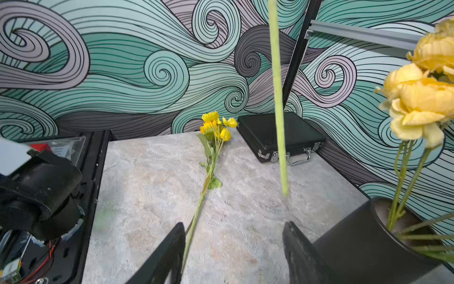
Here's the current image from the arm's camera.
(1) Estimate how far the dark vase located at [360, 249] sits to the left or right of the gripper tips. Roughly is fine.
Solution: 16 cm right.
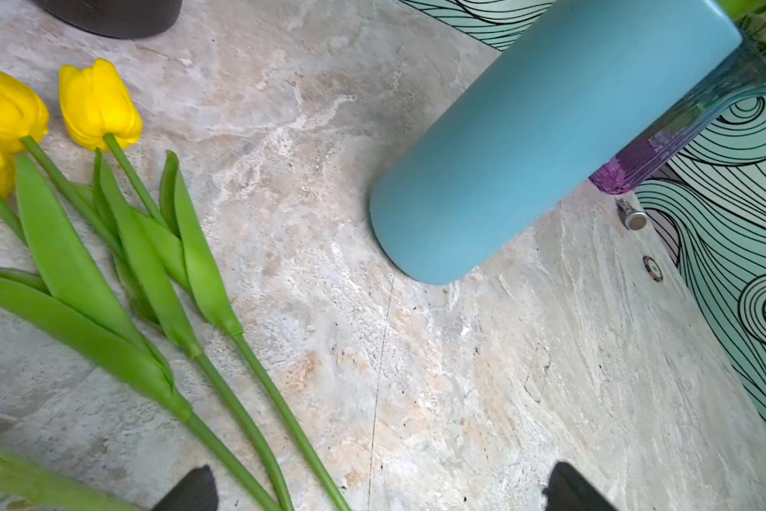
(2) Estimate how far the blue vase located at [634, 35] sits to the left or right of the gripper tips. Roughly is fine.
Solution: 11 cm right.
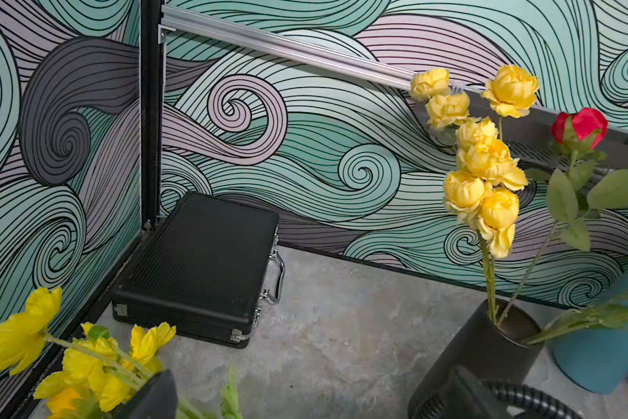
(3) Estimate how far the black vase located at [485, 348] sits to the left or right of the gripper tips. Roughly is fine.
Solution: 20 cm right.
